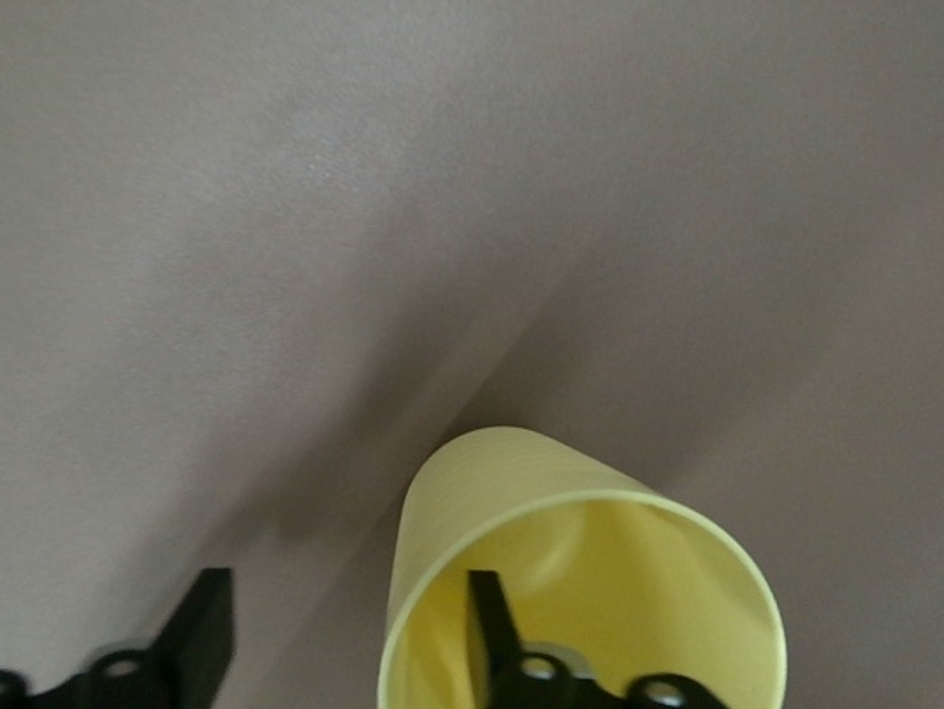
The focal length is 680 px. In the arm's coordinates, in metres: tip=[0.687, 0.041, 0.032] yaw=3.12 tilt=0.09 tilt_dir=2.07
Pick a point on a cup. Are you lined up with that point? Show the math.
Cup: pixel (596, 532)
Where the gripper would land: (352, 523)
Offset right in the picture ~ 0.073 m
Offset up in the picture ~ 0.000 m
Picture right, in the arm's axes = (cos(yaw), sin(yaw)) = (cos(3.12), sin(3.12)) = (-1.000, 0.022)
Picture up, in the arm's axes = (-sin(yaw), cos(yaw)) = (-0.022, -1.000)
Move = offset right * picture right + offset up * picture up = 0.073 * (-1.000, 0.022) + 0.000 * (-0.022, -1.000) = (-0.073, 0.002) m
Target = tip + move = (0.687, 0.041) + (-0.073, 0.002) = (0.614, 0.043) m
Distance to move = sqrt((-0.073)**2 + 0.002**2) = 0.073 m
Lined up (within 0.02 m)? 0.073 >= 0.02, so no
